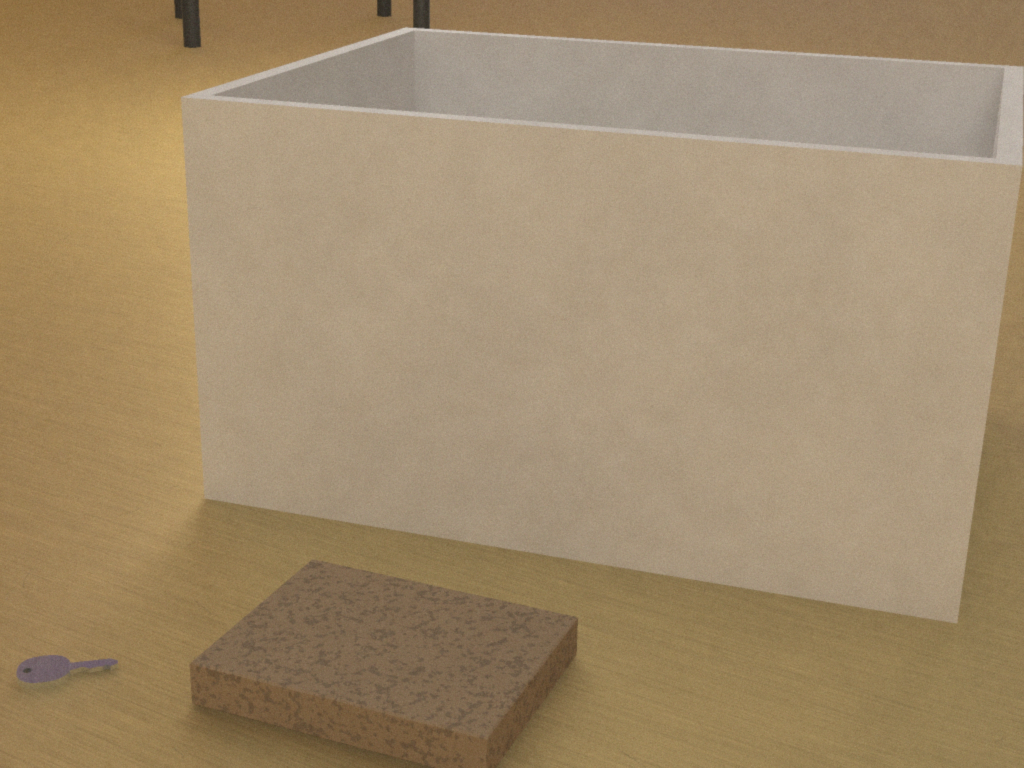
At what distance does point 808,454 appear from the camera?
0.700 m

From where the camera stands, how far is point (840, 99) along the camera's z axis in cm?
92.4

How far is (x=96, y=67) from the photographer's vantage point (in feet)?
7.238

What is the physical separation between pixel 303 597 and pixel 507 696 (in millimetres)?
122

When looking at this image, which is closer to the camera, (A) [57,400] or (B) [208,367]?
(B) [208,367]

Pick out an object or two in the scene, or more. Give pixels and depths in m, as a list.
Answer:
- key (56, 670): 0.644 m

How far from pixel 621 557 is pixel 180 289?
1.832 feet

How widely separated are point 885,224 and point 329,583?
0.980 ft

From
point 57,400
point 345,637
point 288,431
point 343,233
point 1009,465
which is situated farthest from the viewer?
point 57,400

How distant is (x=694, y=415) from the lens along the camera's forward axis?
71.1 cm

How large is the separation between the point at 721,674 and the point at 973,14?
2.723m

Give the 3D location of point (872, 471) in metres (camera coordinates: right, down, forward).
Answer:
(0.168, 0.041, 0.693)

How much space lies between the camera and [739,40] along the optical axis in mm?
2630

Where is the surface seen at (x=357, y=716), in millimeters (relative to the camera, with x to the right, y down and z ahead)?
(-62, 133, 594)

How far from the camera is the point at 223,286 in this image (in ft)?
2.522

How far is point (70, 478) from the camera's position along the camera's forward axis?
839 mm

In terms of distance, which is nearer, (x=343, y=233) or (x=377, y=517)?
(x=343, y=233)

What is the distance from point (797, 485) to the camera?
0.707 meters
